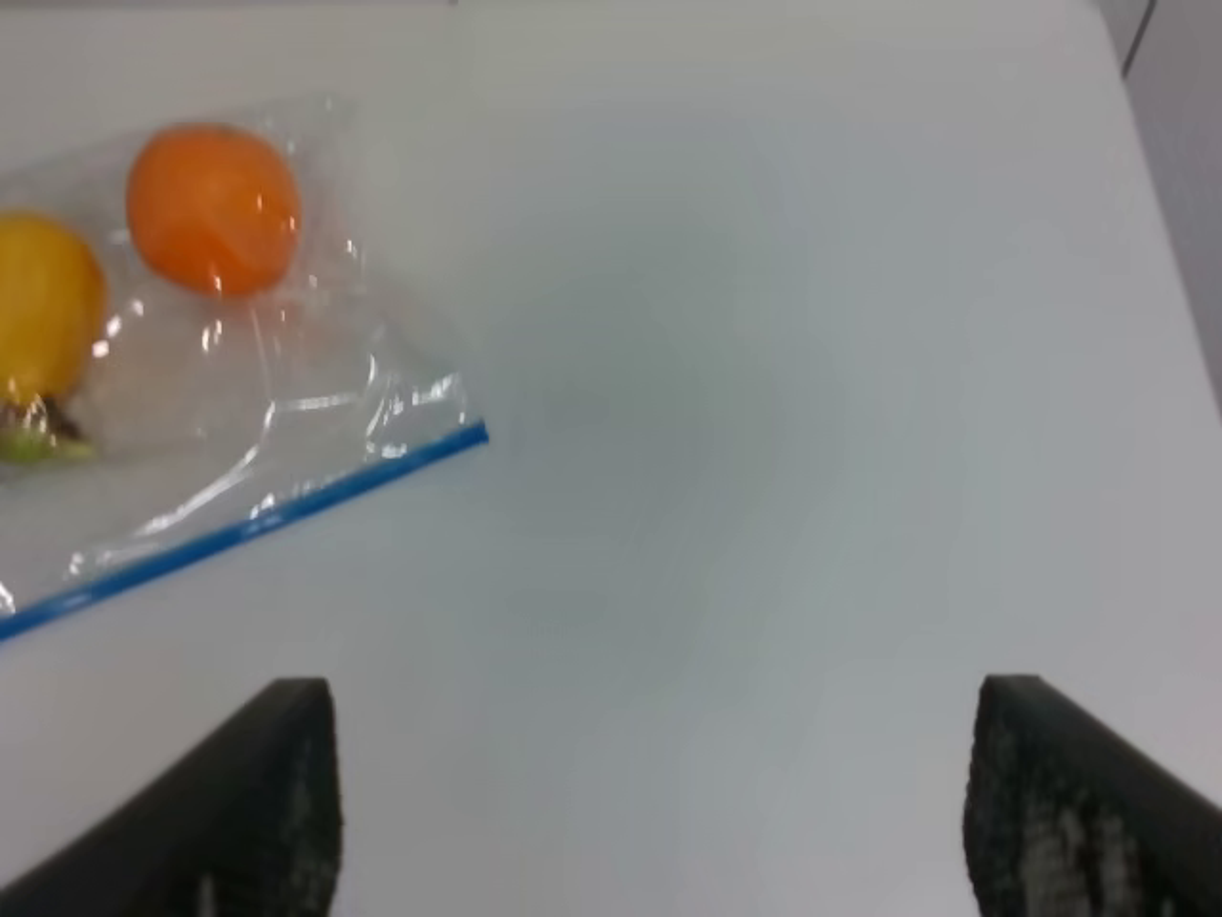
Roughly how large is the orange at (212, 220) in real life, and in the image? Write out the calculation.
Actual size ≈ 7.3 cm
Edge pixels: (212, 125), (212, 293)
Size in pixels = 293 − 125 = 168 px
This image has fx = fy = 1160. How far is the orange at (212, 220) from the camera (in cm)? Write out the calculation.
Depth = focal length × actual size / size in pixels = 1160 × 7.3 / 168 = 50.4 cm
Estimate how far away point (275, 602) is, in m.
0.48
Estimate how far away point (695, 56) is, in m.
0.64
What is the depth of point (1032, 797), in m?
0.10
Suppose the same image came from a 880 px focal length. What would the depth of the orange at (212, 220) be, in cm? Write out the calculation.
Depth = focal length × actual size / size in pixels = 880 × 7.3 / 168 = 38.2 cm
